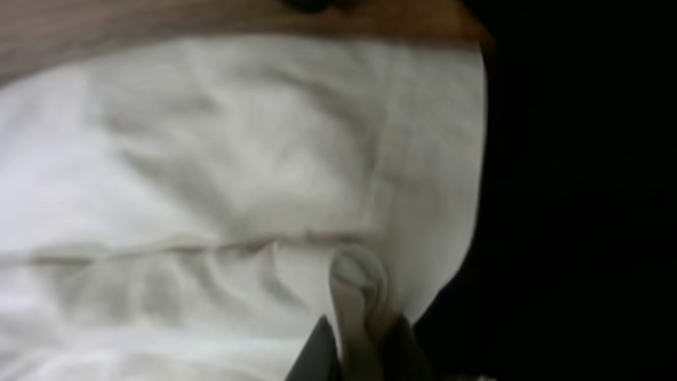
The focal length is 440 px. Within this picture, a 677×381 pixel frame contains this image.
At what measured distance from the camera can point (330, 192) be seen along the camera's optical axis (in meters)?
0.154

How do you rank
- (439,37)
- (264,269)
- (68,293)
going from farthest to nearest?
(68,293)
(264,269)
(439,37)

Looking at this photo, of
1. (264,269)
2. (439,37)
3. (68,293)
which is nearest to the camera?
(439,37)

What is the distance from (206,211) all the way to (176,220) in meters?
0.013

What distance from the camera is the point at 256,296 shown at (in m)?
0.162

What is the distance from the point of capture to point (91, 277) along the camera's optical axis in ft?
0.596

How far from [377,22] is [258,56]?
0.043m

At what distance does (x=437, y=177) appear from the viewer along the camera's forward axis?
0.469 ft

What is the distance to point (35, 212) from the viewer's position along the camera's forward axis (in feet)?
0.614

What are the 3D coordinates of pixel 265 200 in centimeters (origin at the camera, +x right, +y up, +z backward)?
(-2.6, -0.4, -16.2)

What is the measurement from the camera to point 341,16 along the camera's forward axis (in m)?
0.152

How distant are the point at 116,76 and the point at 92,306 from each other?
0.089 m

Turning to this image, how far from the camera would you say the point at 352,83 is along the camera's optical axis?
14.6 cm

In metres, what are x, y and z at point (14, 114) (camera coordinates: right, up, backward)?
(-0.130, 0.031, -0.184)

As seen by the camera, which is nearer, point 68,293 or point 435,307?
point 435,307

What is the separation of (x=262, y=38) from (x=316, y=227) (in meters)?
0.069

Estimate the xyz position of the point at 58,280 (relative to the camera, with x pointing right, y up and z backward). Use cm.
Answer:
(-11.2, -3.6, -18.5)

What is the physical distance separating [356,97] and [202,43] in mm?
61

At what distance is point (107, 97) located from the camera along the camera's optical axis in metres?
0.172

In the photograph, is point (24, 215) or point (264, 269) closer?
point (264, 269)

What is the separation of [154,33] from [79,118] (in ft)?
0.147

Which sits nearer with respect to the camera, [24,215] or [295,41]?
[295,41]

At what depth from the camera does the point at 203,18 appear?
0.542ft
